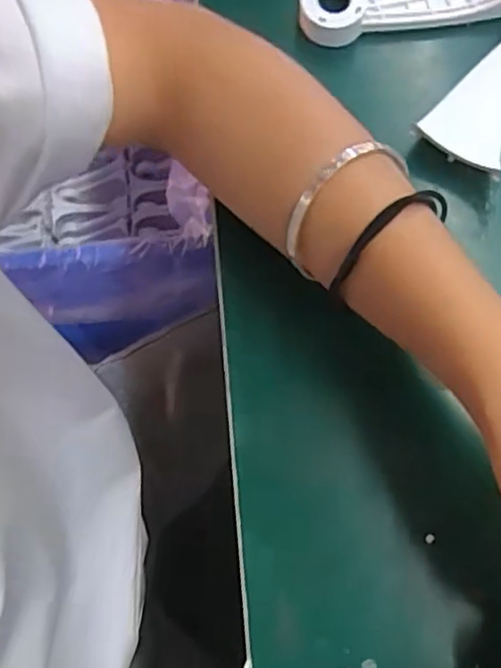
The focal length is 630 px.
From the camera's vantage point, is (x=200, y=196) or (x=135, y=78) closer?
(x=135, y=78)

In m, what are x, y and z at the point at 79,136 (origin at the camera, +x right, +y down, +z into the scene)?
(-0.066, -0.075, 0.267)

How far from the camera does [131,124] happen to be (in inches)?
11.16

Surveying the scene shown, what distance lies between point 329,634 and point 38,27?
0.263 m

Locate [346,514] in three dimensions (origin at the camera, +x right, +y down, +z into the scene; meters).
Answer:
(0.044, 0.084, 0.278)

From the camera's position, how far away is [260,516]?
0.918 feet

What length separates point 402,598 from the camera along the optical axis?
0.842 feet

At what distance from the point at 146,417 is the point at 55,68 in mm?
395

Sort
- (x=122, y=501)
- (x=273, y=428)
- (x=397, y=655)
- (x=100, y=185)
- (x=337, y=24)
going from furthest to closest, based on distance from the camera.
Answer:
(x=100, y=185) > (x=122, y=501) > (x=337, y=24) > (x=273, y=428) > (x=397, y=655)

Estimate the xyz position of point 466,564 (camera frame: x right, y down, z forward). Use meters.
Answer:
(0.096, 0.103, 0.261)

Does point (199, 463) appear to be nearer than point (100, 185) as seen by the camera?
Yes

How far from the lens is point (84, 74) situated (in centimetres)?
25.2

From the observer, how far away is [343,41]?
35.5cm

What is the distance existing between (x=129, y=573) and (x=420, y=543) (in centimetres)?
29.8

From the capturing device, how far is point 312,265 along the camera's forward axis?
27.1cm

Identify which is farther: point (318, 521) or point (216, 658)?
point (216, 658)

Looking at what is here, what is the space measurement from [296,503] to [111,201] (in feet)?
2.425

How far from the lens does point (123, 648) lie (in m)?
0.466

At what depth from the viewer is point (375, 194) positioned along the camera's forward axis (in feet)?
0.822

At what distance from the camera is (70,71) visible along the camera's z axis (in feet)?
0.823

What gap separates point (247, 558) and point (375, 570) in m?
0.057

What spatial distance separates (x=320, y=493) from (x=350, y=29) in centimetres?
24.0

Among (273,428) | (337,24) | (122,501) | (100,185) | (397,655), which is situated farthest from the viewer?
(100,185)
